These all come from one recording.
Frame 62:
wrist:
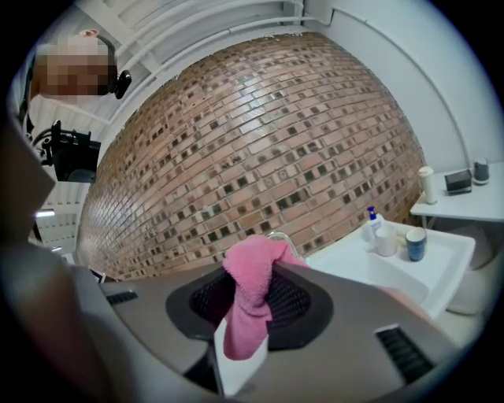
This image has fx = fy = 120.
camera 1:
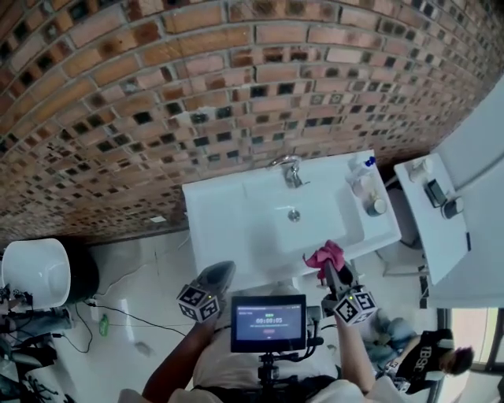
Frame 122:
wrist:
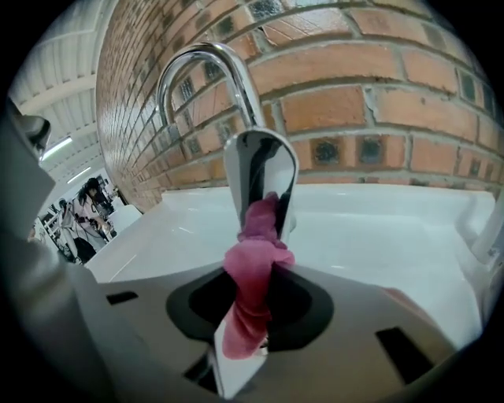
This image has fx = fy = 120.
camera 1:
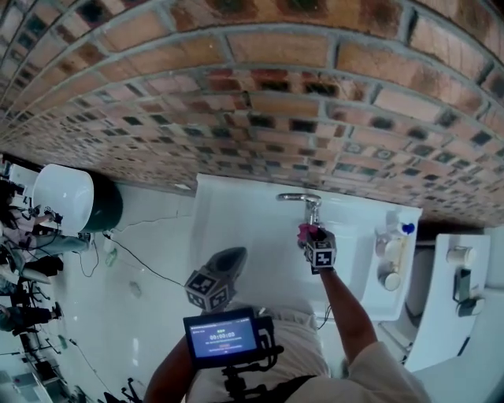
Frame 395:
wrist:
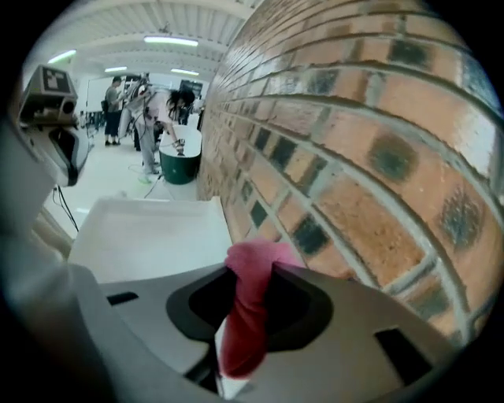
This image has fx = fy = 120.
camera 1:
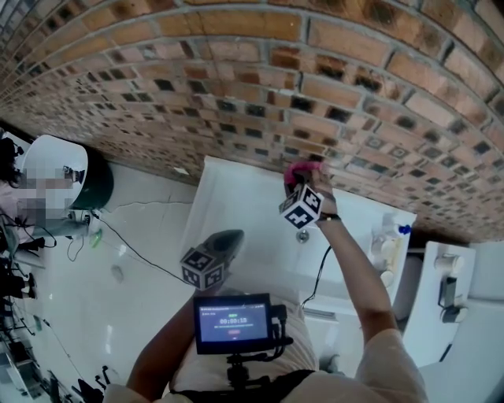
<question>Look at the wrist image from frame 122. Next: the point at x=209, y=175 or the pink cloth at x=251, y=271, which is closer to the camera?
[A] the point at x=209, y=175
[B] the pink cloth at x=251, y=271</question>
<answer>[B] the pink cloth at x=251, y=271</answer>
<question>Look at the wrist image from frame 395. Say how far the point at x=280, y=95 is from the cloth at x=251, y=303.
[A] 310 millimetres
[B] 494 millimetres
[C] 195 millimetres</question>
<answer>[A] 310 millimetres</answer>
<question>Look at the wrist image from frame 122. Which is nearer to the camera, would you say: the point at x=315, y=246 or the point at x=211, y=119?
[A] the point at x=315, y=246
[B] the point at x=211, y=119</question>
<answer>[A] the point at x=315, y=246</answer>
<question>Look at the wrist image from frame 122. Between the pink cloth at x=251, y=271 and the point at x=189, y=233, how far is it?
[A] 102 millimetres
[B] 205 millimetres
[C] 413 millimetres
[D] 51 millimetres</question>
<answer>[B] 205 millimetres</answer>
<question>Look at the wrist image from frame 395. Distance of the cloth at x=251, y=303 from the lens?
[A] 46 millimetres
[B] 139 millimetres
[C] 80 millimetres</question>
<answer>[C] 80 millimetres</answer>
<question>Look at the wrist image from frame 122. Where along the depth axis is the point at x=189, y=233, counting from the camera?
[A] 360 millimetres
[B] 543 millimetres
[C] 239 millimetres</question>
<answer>[C] 239 millimetres</answer>
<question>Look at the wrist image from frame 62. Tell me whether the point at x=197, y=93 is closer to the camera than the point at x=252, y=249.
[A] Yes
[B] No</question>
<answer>[B] No</answer>
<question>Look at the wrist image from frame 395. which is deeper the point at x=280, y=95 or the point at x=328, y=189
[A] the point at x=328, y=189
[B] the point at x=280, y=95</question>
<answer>[B] the point at x=280, y=95</answer>
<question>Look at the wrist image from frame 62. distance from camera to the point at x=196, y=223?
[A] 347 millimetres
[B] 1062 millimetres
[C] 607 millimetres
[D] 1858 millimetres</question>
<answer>[C] 607 millimetres</answer>
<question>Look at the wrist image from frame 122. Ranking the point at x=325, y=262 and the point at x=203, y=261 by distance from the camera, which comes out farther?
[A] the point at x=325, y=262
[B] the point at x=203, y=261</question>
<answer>[B] the point at x=203, y=261</answer>
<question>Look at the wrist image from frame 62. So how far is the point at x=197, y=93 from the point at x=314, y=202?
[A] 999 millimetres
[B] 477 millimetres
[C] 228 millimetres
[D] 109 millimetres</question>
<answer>[A] 999 millimetres</answer>
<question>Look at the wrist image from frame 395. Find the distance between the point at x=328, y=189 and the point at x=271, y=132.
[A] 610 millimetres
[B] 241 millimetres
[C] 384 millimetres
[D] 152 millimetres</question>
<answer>[D] 152 millimetres</answer>
